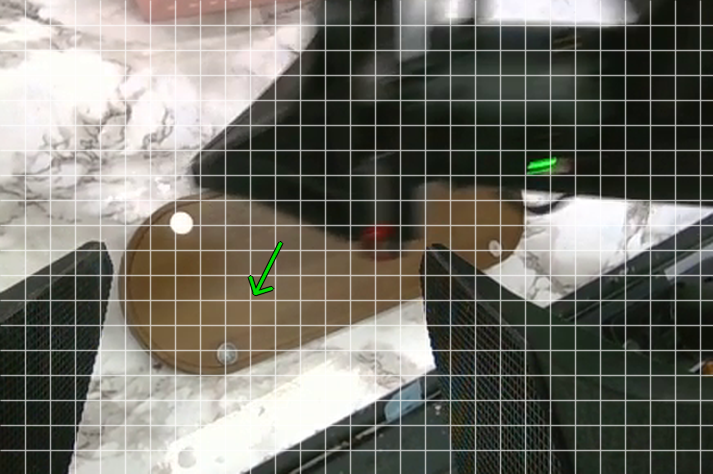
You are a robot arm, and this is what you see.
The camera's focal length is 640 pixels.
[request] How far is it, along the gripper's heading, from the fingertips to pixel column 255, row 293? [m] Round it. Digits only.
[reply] 0.10
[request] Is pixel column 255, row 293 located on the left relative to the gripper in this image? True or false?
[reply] True
